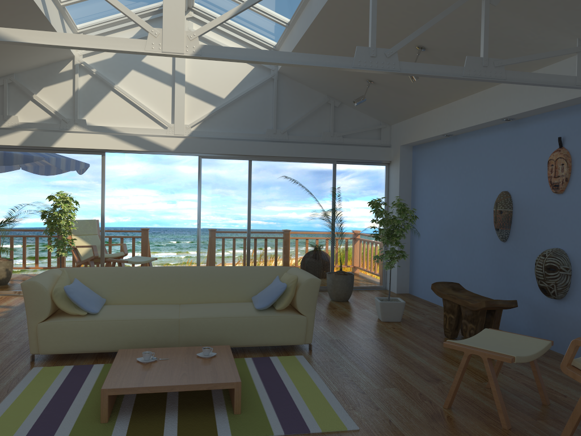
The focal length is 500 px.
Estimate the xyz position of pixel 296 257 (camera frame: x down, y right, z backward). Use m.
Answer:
(0.59, 0.09, -7.55)

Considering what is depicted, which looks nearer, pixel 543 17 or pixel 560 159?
pixel 543 17

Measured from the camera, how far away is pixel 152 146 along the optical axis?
23.0 feet

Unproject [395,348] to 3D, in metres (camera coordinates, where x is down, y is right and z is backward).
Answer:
(1.18, 0.95, -4.56)

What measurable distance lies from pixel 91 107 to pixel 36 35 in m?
4.03

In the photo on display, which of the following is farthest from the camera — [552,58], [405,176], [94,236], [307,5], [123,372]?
[405,176]

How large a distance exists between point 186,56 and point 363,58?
122cm

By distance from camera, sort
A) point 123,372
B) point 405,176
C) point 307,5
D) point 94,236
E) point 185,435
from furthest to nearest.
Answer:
point 405,176, point 94,236, point 307,5, point 123,372, point 185,435

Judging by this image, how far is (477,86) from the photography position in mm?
5341

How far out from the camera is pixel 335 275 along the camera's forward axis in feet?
22.0

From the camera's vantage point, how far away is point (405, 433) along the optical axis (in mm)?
2844

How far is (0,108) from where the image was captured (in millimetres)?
6696

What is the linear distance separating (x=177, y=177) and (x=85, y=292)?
9619mm

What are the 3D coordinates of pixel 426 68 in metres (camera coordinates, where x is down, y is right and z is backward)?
(-1.08, 0.99, -3.64)

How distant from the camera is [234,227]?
24.1 feet

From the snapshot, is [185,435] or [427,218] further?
[427,218]

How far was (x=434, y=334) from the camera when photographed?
5.10 meters

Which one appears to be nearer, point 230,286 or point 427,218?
point 230,286

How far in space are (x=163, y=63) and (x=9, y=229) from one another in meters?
3.08

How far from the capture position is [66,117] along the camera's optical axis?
6.87m

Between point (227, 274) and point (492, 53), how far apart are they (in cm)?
323

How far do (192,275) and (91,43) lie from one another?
2.38 meters

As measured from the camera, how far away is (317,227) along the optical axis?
7.61m
